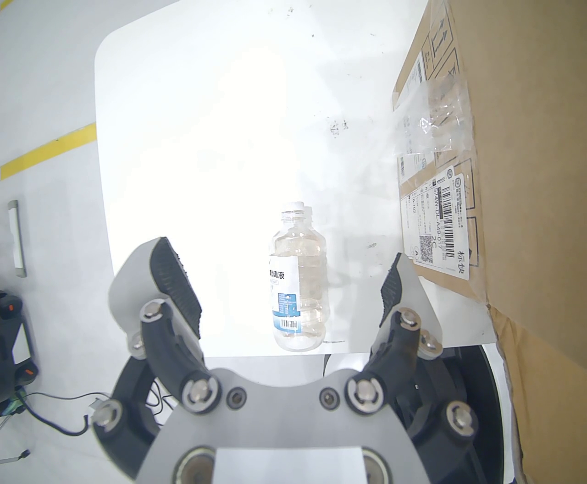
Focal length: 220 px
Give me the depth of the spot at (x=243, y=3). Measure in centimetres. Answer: 30.7 centimetres
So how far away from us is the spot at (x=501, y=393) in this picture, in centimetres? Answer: 49.6 centimetres
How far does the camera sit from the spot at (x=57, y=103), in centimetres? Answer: 110.7 centimetres
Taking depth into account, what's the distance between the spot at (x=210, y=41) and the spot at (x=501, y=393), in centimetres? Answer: 97.1 centimetres
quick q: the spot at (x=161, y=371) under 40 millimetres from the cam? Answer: No
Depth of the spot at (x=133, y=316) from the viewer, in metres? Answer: 0.084 metres
